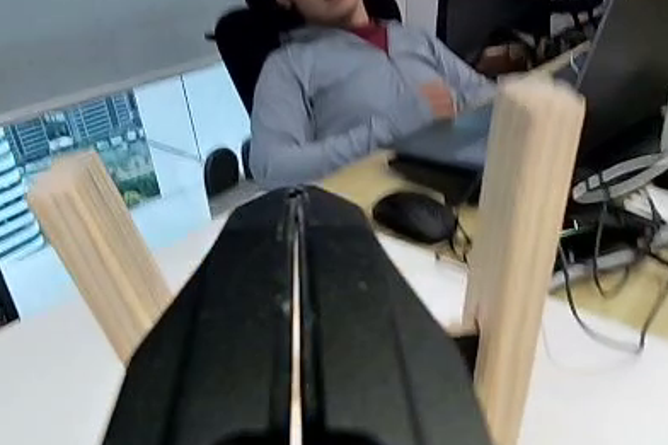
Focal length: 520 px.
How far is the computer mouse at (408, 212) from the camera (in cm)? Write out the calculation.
Physical size: about 9.2 cm
Endpoints: (383, 200), (451, 234)
Size in the image = sqrt((451 - 383)^2 + (234 - 200)^2) = 76 px
Depth = focal length * physical size / size in the image = 520 * 9.2 / 76 = 62.9 cm
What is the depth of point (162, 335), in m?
0.07
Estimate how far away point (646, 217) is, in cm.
49.0
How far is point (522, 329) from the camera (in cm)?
11.3
